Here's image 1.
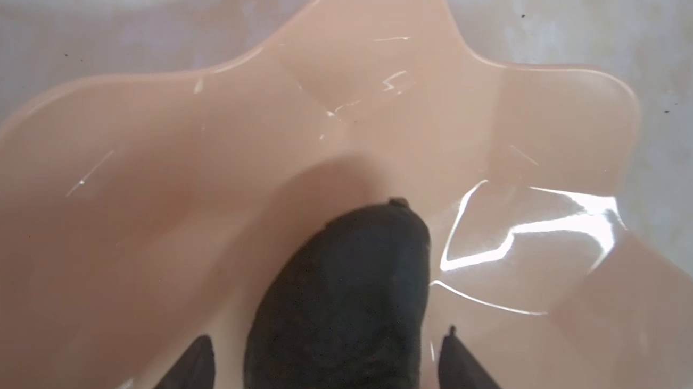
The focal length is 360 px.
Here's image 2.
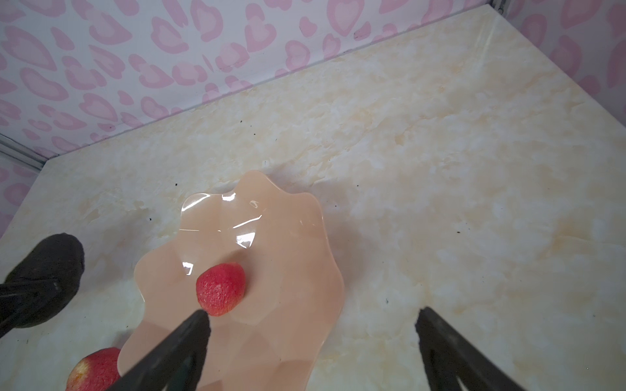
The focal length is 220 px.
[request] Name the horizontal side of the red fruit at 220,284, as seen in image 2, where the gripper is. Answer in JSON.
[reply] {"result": "right"}
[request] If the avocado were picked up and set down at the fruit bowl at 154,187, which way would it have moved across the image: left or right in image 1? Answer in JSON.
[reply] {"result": "left"}
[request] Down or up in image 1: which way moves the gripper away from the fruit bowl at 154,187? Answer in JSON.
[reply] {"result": "down"}
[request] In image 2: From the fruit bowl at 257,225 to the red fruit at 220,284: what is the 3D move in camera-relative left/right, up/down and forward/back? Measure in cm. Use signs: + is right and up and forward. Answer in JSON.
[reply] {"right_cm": -3, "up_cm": -5, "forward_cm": -6}
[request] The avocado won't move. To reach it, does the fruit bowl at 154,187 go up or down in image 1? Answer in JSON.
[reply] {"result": "down"}
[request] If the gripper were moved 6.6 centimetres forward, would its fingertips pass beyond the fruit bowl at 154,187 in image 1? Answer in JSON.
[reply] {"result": true}
